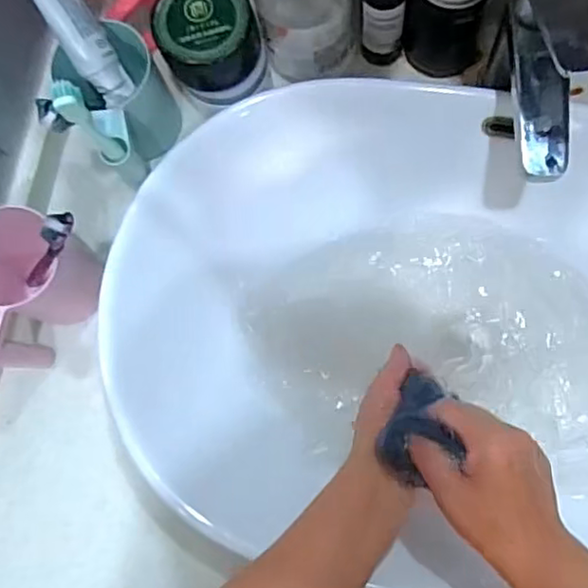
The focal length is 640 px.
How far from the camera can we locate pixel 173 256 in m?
0.53

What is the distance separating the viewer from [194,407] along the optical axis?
20.57 inches

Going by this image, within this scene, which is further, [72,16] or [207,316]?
[207,316]

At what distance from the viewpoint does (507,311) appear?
0.57 metres

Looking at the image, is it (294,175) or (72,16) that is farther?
(294,175)

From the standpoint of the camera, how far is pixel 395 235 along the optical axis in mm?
581

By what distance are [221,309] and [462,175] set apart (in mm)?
244

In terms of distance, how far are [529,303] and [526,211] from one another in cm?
8.4

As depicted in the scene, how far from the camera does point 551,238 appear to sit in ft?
1.85

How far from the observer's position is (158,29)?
0.49m

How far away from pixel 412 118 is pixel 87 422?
381 mm

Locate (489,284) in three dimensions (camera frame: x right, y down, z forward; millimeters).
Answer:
(179, -9, 574)

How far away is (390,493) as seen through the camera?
0.43m

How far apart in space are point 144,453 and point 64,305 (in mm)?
154

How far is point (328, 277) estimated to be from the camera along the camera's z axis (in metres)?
0.58

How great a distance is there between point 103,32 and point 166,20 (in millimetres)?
48

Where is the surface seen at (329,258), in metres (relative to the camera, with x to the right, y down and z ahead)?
(0.033, -0.032, 0.579)

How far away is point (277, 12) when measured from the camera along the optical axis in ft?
1.63

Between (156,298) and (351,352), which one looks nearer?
(156,298)

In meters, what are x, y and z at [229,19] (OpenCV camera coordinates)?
(-0.047, -0.203, 0.486)

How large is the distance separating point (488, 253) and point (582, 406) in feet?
0.52
